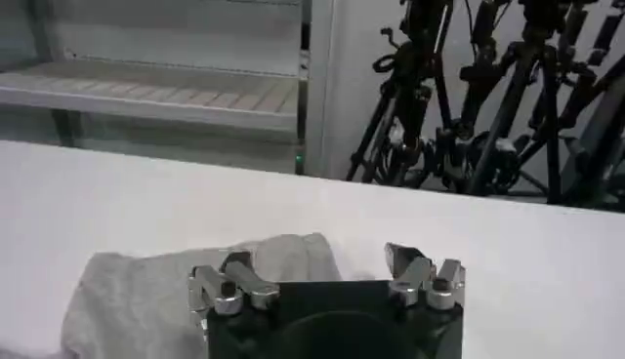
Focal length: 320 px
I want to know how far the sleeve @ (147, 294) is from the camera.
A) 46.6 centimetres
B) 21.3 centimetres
B
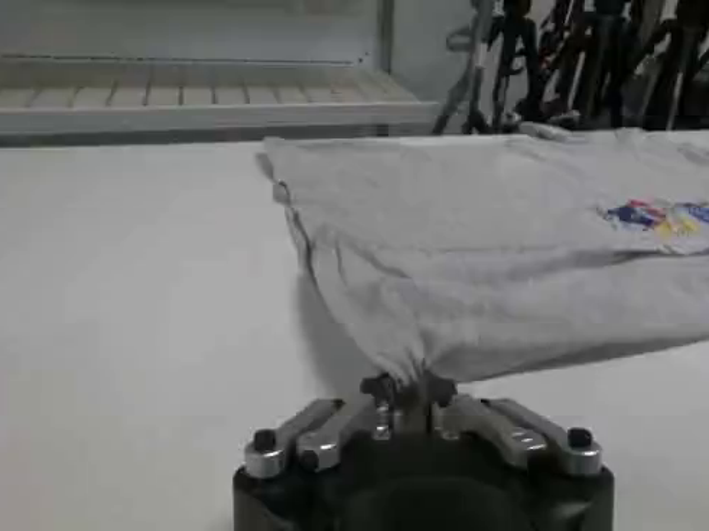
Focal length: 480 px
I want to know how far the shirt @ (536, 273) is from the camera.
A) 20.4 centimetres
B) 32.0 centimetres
B
